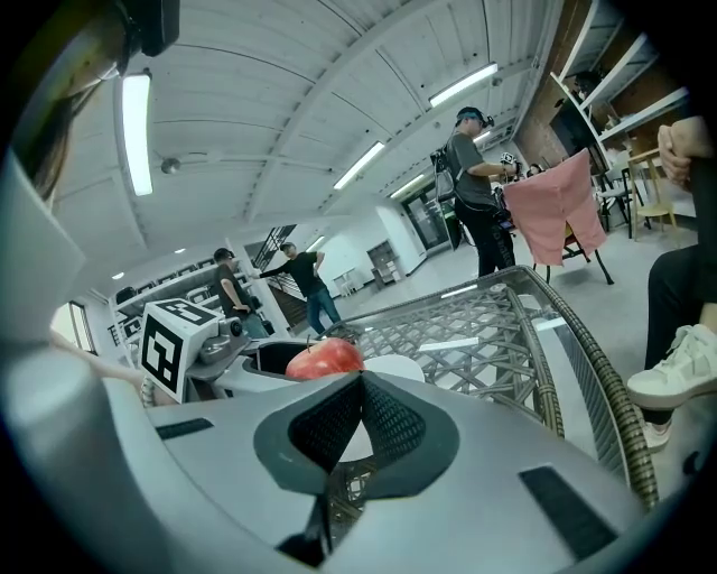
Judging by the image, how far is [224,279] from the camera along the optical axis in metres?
1.400

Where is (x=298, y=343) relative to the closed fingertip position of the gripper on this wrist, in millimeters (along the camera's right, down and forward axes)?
(-74, 19, 99)

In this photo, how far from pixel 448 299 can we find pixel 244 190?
331.4cm

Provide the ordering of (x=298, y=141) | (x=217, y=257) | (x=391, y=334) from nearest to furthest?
(x=391, y=334) → (x=217, y=257) → (x=298, y=141)

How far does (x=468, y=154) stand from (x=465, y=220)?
48.2 centimetres

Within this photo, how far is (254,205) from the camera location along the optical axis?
251.0cm

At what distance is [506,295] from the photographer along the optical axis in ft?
0.751

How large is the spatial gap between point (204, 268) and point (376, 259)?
13.673ft

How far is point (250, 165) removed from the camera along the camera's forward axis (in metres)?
1.886

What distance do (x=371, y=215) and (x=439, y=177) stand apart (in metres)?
3.675

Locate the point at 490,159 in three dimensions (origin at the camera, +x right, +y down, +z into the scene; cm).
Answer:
(400.8, -399.5, 372.7)

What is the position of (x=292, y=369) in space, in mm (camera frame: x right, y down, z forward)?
(-62, 74, 139)

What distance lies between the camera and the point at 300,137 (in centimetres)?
189.9

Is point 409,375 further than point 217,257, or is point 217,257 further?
point 217,257

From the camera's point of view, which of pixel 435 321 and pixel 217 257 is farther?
pixel 217 257

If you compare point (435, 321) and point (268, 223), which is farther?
point (268, 223)

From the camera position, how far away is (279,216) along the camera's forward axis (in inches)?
137.04

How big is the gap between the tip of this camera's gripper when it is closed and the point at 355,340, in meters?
0.342

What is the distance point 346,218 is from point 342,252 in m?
1.077

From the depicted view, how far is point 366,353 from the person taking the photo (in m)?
0.331

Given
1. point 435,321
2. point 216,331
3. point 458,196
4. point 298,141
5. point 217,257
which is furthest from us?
point 298,141

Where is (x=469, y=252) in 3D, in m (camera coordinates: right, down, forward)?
(2.610, -0.847, 3.611)

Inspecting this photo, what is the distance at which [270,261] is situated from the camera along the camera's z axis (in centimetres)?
657.9

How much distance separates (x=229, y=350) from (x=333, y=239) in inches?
211.02

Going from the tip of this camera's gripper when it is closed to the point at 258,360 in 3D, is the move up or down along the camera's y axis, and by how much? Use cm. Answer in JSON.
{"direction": "down", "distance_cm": 3.0}

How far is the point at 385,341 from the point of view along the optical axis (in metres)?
0.340

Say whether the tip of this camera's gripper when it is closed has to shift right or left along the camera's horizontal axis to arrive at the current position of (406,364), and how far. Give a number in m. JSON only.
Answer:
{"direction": "right", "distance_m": 0.064}
